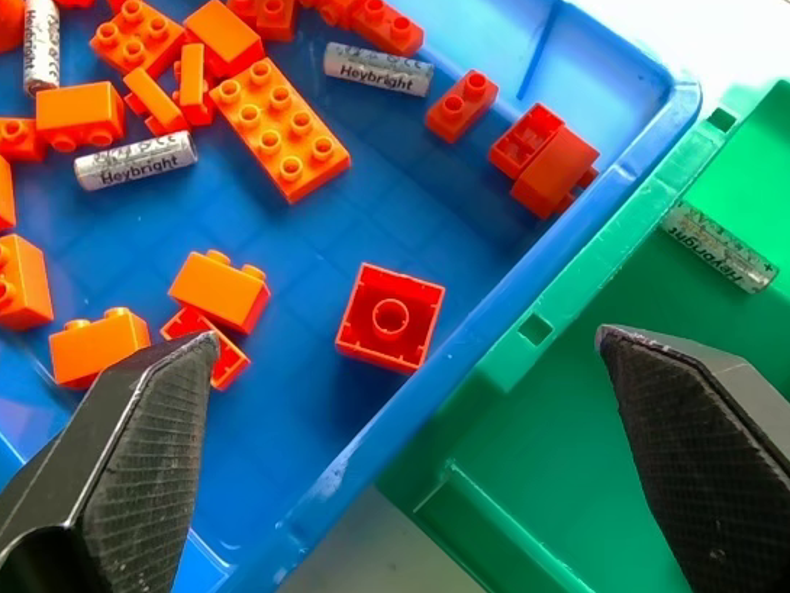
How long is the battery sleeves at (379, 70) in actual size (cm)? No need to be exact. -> about 5 cm
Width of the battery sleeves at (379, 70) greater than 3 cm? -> no
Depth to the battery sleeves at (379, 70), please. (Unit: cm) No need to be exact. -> about 24 cm
